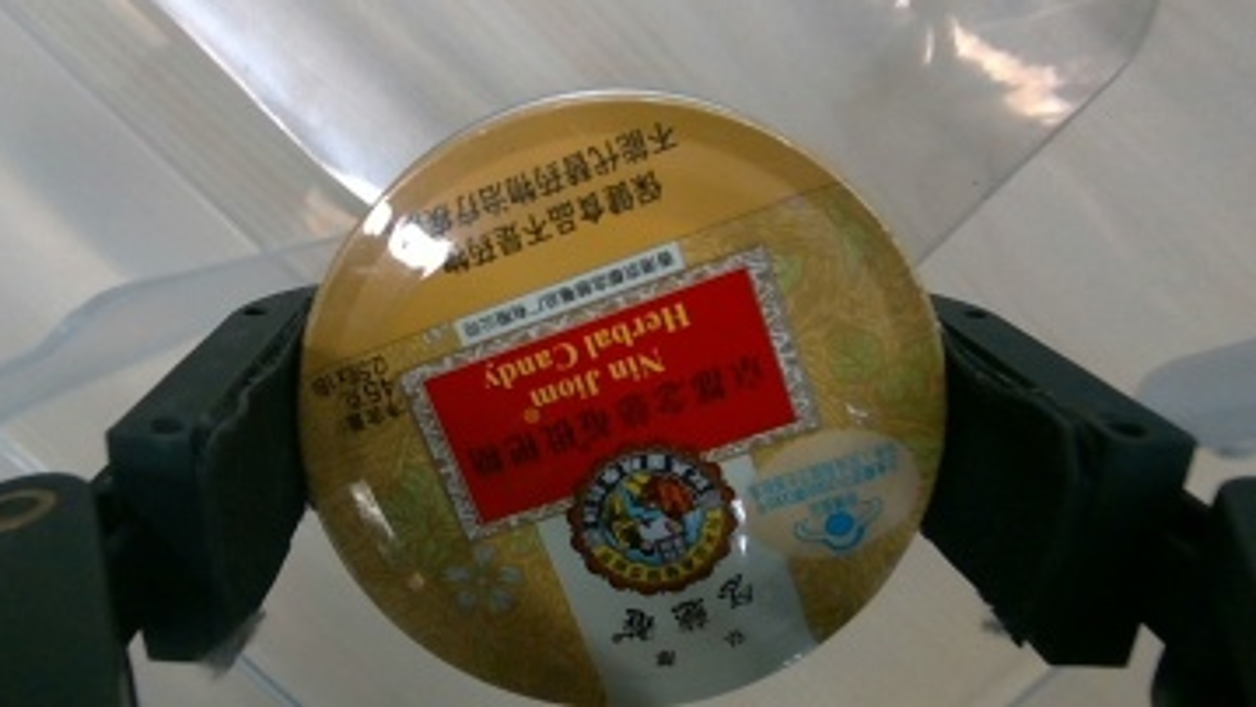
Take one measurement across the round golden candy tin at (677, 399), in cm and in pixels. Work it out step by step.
Actual size ≈ 6.5 cm
Edges: (302, 399), (942, 399)
Apparent size = 942 − 302 = 640 px
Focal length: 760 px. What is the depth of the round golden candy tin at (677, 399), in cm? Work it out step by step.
Distance from the camera = focal length × actual size / apparent size = 760 × 6.5 / 640 = 7.7 cm
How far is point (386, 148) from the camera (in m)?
0.162
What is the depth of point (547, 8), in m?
0.157
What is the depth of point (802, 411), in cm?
7.6
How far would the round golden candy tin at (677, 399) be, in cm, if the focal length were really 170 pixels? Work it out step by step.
Distance from the camera = focal length × actual size / apparent size = 170 × 6.5 / 640 = 1.7 cm
